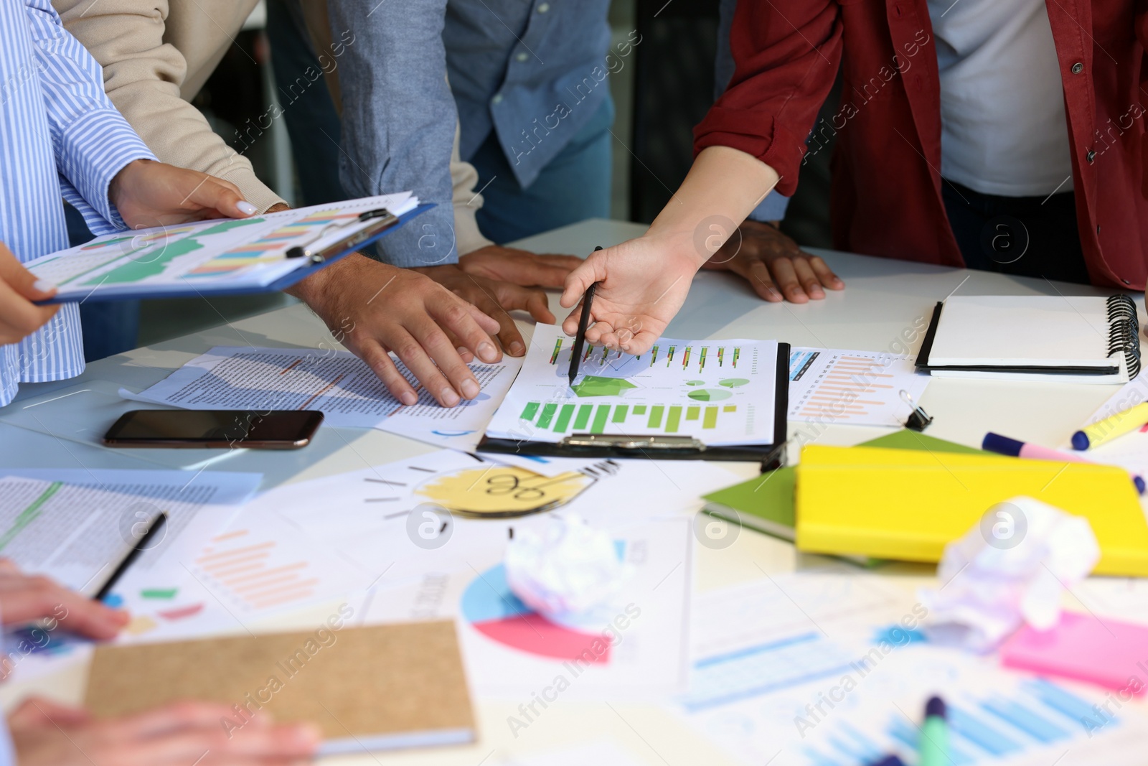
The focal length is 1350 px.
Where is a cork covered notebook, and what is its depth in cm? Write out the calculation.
Location: (307, 683)
Opposite edges: (90, 670), (468, 694)
Size in the image = sqrt((468 - 90)^2 + (694 - 670)^2) = 379 px
Real size ≈ 20.0 cm
Depth = focal length * real size / size in the image = 1350 * 20.0 / 379 = 71.2 cm
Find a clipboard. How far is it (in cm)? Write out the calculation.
Location: (275, 285)
Opposite edges: (37, 302), (433, 206)
Size in the image = sqrt((433 - 37)^2 + (302 - 206)^2) = 407 px
Real size ≈ 26.0 cm
Depth = focal length * real size / size in the image = 1350 * 26.0 / 407 = 86.2 cm
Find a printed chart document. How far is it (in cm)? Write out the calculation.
Location: (325, 390)
Opposite edges: (125, 394), (497, 404)
Size in the image = sqrt((497 - 125)^2 + (404 - 394)^2) = 372 px
Real size ≈ 29.4 cm
Depth = focal length * real size / size in the image = 1350 * 29.4 / 372 = 106.7 cm
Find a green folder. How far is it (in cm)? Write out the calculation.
Location: (780, 484)
Opposite edges: (709, 513), (979, 449)
Size in the image = sqrt((979 - 709)^2 + (513 - 449)^2) = 277 px
Real size ≈ 17.4 cm
Depth = focal length * real size / size in the image = 1350 * 17.4 / 277 = 84.8 cm
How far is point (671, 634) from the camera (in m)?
0.743
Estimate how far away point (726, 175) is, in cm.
117.9
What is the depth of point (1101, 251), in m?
1.215
